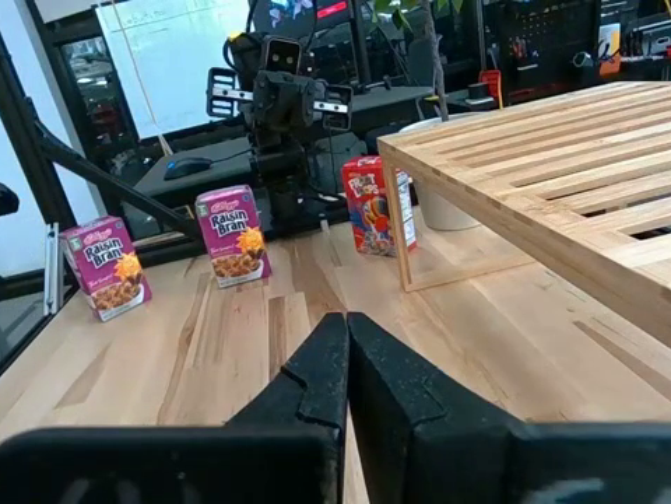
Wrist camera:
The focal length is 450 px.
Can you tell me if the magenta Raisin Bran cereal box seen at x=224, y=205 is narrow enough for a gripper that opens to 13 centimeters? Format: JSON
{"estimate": true}
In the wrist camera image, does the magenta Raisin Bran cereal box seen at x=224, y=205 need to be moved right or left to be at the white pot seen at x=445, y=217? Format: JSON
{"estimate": "right"}
